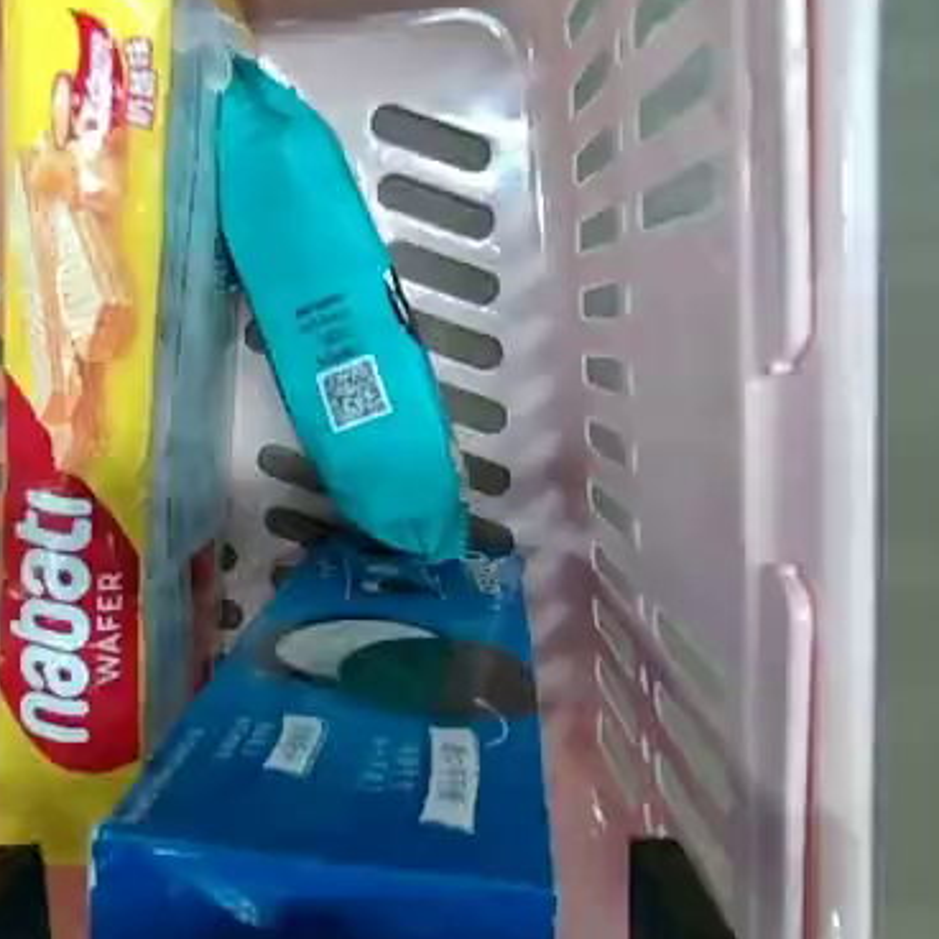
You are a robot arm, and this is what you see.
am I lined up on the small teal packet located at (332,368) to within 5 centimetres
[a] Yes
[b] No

[b] No

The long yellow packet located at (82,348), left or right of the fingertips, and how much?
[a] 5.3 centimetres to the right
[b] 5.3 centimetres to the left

[b] 5.3 centimetres to the left

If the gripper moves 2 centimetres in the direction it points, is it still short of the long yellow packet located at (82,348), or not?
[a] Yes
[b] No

[a] Yes

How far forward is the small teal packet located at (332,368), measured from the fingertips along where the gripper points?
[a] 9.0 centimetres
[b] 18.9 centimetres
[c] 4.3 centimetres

[a] 9.0 centimetres

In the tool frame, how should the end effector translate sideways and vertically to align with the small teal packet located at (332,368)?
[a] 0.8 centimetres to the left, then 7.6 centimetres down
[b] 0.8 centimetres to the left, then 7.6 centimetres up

[b] 0.8 centimetres to the left, then 7.6 centimetres up

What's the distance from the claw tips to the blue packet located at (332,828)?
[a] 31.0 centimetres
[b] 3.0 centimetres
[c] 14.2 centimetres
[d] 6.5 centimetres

[b] 3.0 centimetres

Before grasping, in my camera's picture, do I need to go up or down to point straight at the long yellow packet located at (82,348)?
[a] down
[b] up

[b] up

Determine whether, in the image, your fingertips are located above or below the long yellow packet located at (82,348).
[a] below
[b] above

[a] below

